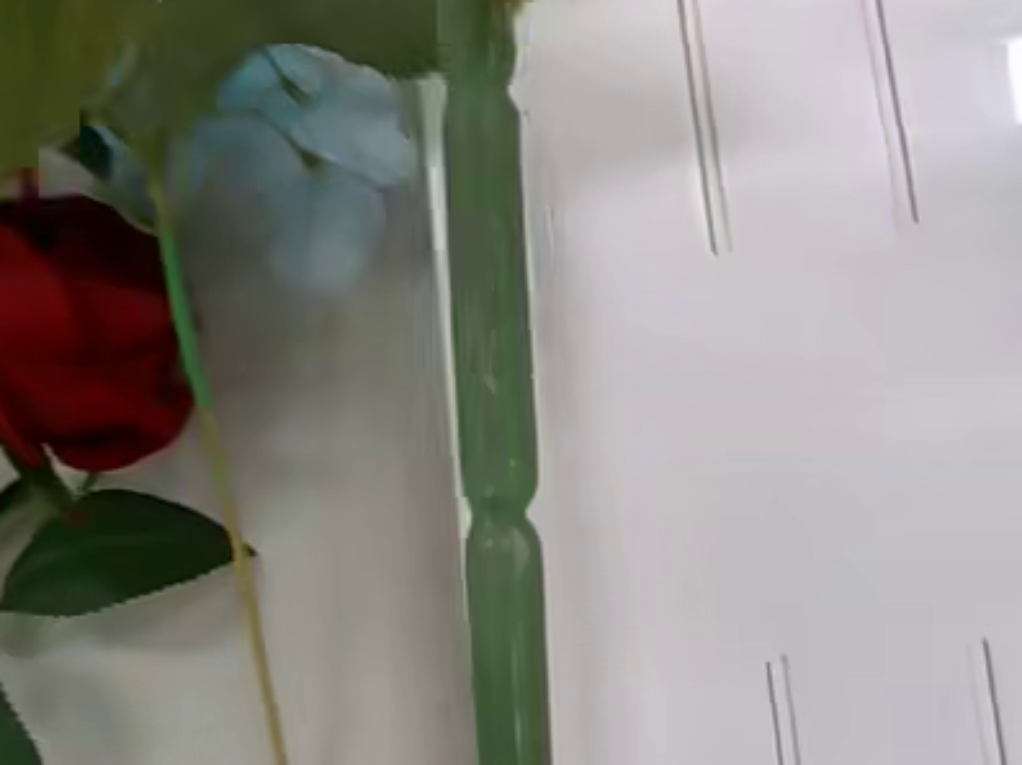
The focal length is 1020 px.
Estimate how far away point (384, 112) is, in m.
0.299
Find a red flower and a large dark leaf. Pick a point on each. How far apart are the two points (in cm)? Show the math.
Red flower: at (70, 330), depth ≈ 25.1 cm
Large dark leaf: at (109, 547), depth ≈ 28.0 cm
Gap across the image ≈ 5.9 cm
Depth gap = 28.0 - 25.1 = 2.9 cm
Distance = sqrt(gap across the image^2 + depth gap^2) = sqrt(5.9^2 + 2.9^2) = 6.6 cm
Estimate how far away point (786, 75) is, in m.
0.265
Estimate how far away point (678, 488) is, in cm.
25.7
